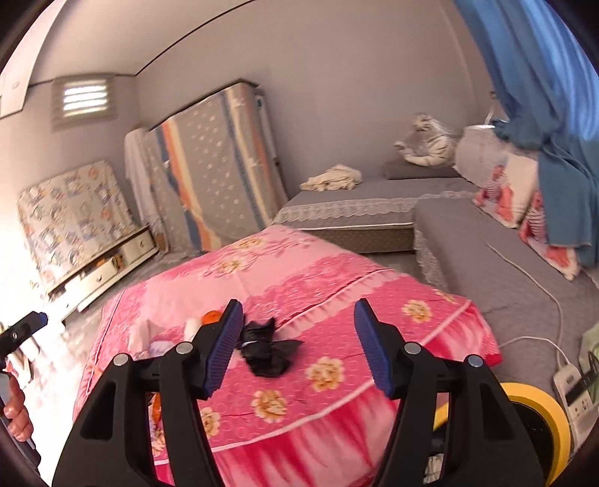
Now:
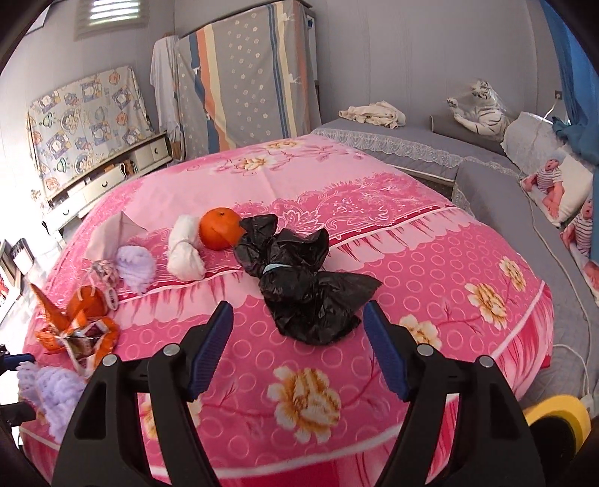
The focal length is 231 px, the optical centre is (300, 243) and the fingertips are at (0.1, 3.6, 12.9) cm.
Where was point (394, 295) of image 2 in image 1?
[316, 347]
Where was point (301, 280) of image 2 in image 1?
[260, 347]
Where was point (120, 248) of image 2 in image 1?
[153, 342]
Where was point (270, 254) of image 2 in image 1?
[244, 337]
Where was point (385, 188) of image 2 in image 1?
[322, 272]
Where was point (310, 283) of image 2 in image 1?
[265, 349]
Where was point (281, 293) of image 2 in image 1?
[251, 355]
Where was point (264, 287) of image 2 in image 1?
[243, 354]
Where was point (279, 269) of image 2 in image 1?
[249, 344]
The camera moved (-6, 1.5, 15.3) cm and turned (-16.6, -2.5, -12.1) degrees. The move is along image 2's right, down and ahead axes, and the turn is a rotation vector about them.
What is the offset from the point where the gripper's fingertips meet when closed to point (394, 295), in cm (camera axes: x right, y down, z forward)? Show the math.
Same point in image 1: (316, 347)
Lens distortion: too large to triangulate
Depth by eye ≈ 17.0 cm
Right of the camera ≈ 7.5 cm
Down from the camera ≈ 4.1 cm
From the fingertips = (right, down, depth) − fingertips = (7.5, 4.1, 17.0) − (0.1, 3.6, 12.9) = (7.4, 0.5, 4.1) cm
Would closing now pinch that exact spot? no
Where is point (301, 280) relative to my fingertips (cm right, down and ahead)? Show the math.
Same point in image 1: (260, 347)
Lens distortion: too large to triangulate
Depth by eye ≈ 16.0 cm
Right of the camera = (x − centre x) × depth / focal length = (301 − 300) × 16.0 / 231 = 0.1 cm
Down from the camera = (y − centre y) × depth / focal length = (280 − 243) × 16.0 / 231 = 2.6 cm
From the fingertips = (right, down, depth) − fingertips = (0.1, 2.6, 16.0) − (0.1, 3.6, 12.9) = (0.0, -1.0, 3.1) cm
Would closing now pinch that exact spot? no
